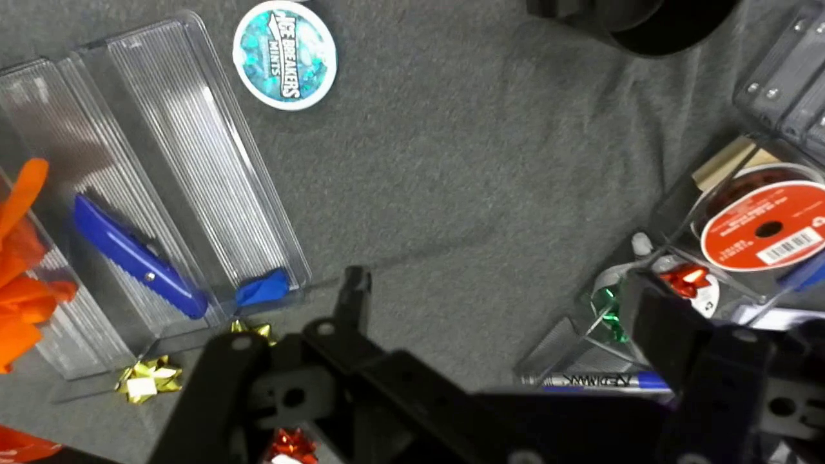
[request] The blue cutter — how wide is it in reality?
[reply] 2.8 cm.
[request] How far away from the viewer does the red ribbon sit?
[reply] 39.2 cm.
